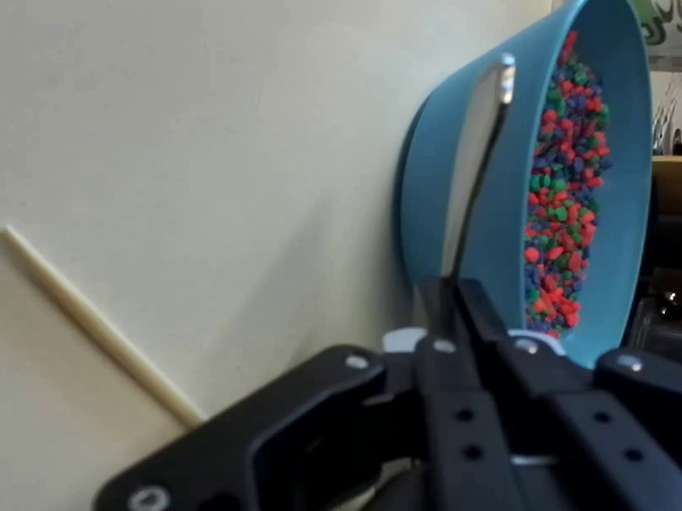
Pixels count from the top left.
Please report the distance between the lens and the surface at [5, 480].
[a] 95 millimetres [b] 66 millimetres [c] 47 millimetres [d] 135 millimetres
[d]
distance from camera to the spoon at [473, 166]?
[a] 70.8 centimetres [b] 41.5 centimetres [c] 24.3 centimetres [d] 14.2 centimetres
[d]
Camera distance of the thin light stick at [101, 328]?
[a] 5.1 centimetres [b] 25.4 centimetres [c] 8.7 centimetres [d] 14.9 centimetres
[d]
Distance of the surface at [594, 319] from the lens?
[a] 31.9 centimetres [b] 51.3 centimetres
[a]
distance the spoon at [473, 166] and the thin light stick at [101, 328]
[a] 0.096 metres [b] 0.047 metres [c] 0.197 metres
[a]
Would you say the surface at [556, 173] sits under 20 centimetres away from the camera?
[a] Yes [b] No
[b]
